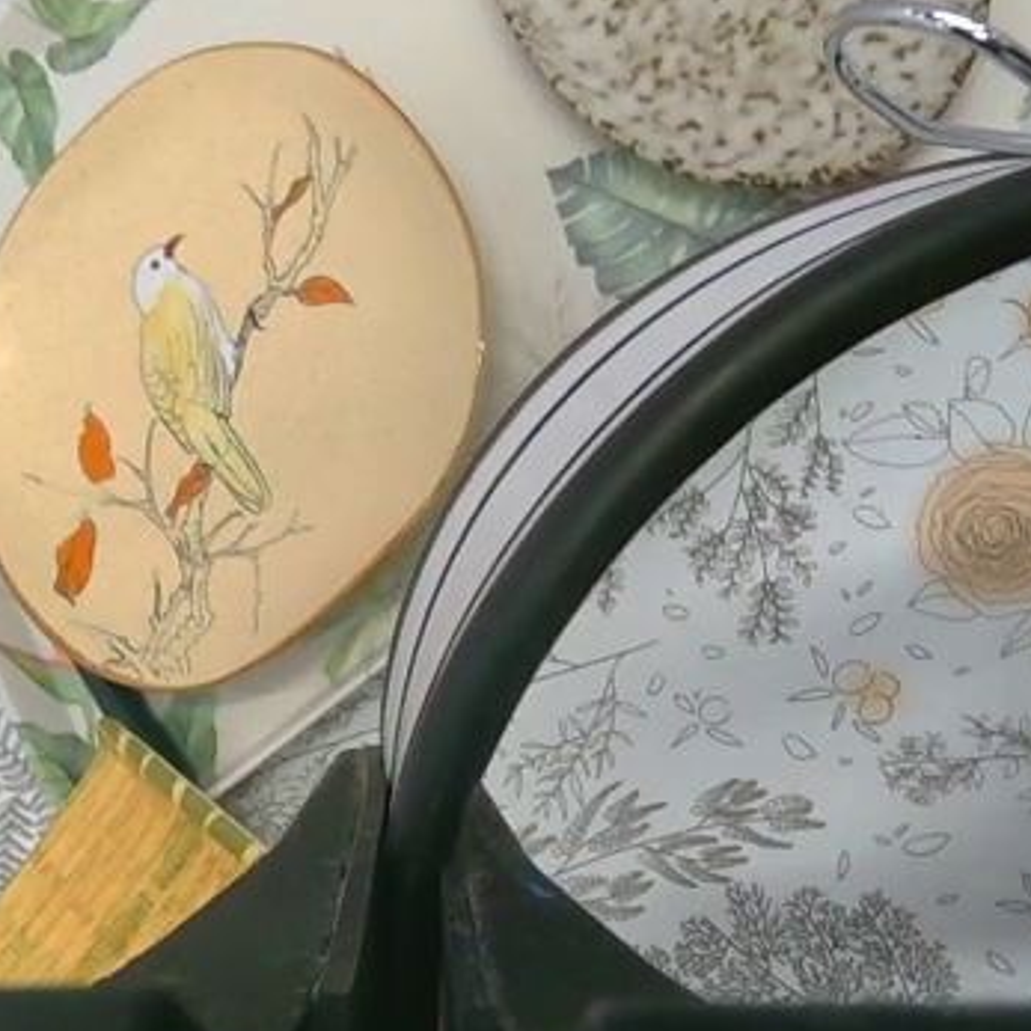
Tell me if the bird-painted plate at (227, 340) is wider than 0.09 metres.
A. No
B. Yes
=> B
Looking at this photo, what's the depth of the bird-painted plate at (227, 340)?
A. 0.38 metres
B. 0.27 metres
C. 0.18 metres
=> A
